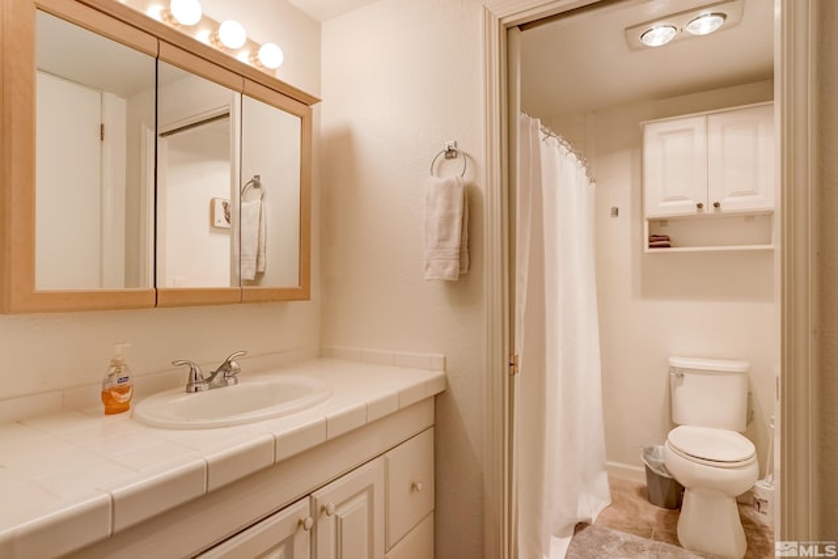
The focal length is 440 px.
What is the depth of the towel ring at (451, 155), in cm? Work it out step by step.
Edges: (430, 163), (467, 162)
Real span ≈ 13.8 cm
Apparent span = √((467 − 430)² + (163 − 162)²) = 37 px
Distance = focal length × real span / apparent span = 440 × 13.8 / 37 = 164.1 cm
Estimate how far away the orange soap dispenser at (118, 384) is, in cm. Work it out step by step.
Edges: (117, 345), (117, 414)
Real span ≈ 18.1 cm
Apparent span = 414 − 345 = 69 px
Distance = focal length × real span / apparent span = 440 × 18.1 / 69 = 115.4 cm
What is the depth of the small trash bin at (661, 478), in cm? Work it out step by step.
Edges: (660, 445), (667, 509)
Real span ≈ 35.7 cm
Apparent span = √((667 − 660)² + (509 − 445)²) = 64 px
Distance = focal length × real span / apparent span = 440 × 35.7 / 64 = 245.4 cm
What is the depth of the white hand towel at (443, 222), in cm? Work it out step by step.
Edges: (445, 177), (445, 280)
Real span ≈ 35.7 cm
Apparent span = 280 − 177 = 103 px
Distance = focal length × real span / apparent span = 440 × 35.7 / 103 = 152.5 cm
